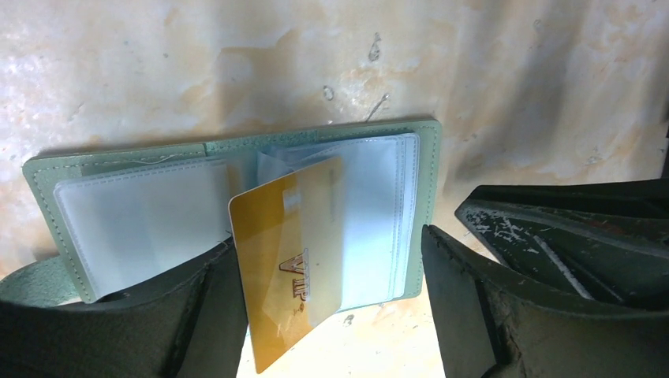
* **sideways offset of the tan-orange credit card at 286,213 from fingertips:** left 2.0 centimeters
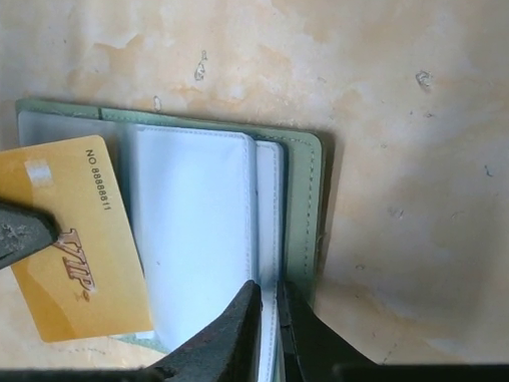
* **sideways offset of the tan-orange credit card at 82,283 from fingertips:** left 8.1 centimeters
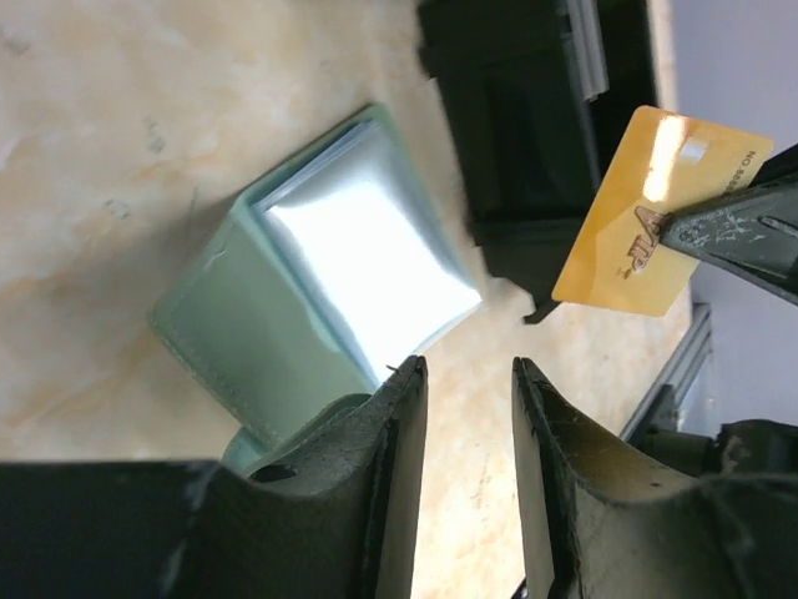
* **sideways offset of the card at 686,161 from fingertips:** right 7.7 centimeters
